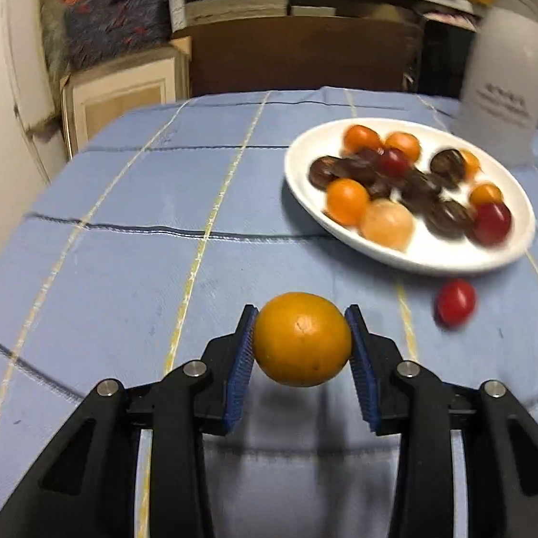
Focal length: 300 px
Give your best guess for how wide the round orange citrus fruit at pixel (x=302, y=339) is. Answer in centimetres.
Approx. 3.6 cm.

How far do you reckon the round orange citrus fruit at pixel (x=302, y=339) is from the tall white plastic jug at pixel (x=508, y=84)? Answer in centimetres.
Approx. 42.3 cm.

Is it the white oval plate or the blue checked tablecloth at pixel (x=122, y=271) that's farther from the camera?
The blue checked tablecloth.

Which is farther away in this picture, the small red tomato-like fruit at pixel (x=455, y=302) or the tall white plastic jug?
The tall white plastic jug.

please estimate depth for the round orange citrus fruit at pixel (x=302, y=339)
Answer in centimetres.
Approx. 9.3 cm.

